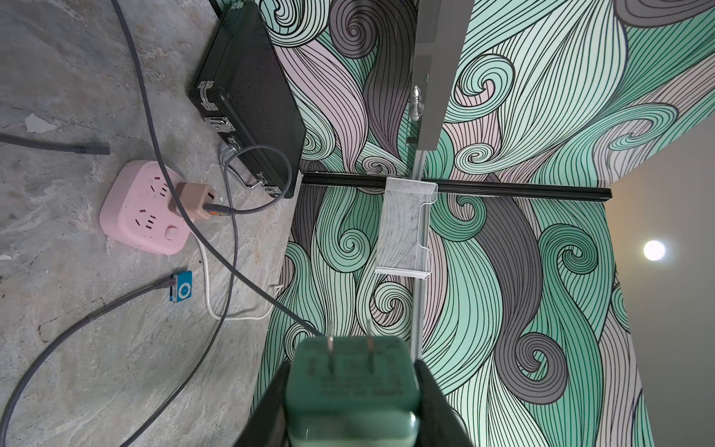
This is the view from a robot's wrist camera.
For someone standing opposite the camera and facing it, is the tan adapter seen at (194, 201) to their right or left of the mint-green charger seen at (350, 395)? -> Right.
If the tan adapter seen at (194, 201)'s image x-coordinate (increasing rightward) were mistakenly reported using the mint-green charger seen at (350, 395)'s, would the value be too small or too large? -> Too large.
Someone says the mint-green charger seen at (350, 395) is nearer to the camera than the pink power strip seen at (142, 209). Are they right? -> Yes.
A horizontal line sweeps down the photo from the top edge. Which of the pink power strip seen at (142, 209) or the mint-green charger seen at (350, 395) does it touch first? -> The pink power strip.
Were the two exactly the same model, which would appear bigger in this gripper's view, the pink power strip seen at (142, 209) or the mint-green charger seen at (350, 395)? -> The mint-green charger.
